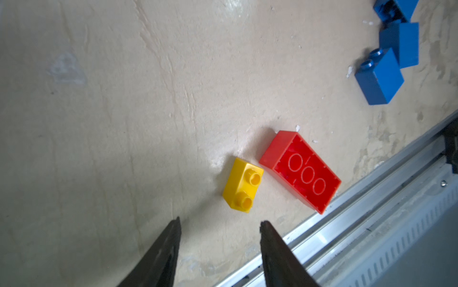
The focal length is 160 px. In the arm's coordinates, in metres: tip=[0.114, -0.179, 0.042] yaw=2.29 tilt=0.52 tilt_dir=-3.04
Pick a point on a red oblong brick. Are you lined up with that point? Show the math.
Red oblong brick: pixel (301, 171)
Going straight down, the gripper lands at: (211, 208)
Offset right in the picture: about 0.066 m
Offset up in the picture: about 0.026 m
Picture right, in the arm's axes = (cos(yaw), sin(yaw)) = (cos(2.29), sin(2.29)) = (-0.659, 0.752)
Picture up, in the arm's axes = (-sin(yaw), cos(yaw)) = (-0.752, -0.659)
Move = offset right * picture right + offset up * picture up = 0.066 * (-0.659, 0.752) + 0.026 * (-0.752, -0.659) = (-0.063, 0.032) m
New position = tip + move = (0.114, -0.179) + (-0.063, 0.032) = (0.051, -0.147) m
Distance to move = sqrt((-0.063)^2 + 0.032^2) = 0.071 m
Lined up (within 0.02 m)? 0.071 >= 0.02, so no
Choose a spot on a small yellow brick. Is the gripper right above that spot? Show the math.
Small yellow brick: pixel (242, 184)
Going straight down, the gripper lands at: (211, 208)
Offset right in the picture: about 0.019 m
Offset up in the picture: about 0.020 m
Picture right, in the arm's axes = (cos(yaw), sin(yaw)) = (cos(2.29), sin(2.29)) = (-0.659, 0.752)
Picture up, in the arm's axes = (-sin(yaw), cos(yaw)) = (-0.752, -0.659)
Move = offset right * picture right + offset up * picture up = 0.019 * (-0.659, 0.752) + 0.020 * (-0.752, -0.659) = (-0.028, 0.001) m
New position = tip + move = (0.114, -0.179) + (-0.028, 0.001) = (0.086, -0.178) m
Distance to move = sqrt((-0.028)^2 + 0.001^2) = 0.028 m
Lined up (within 0.02 m)? 0.028 >= 0.02, so no
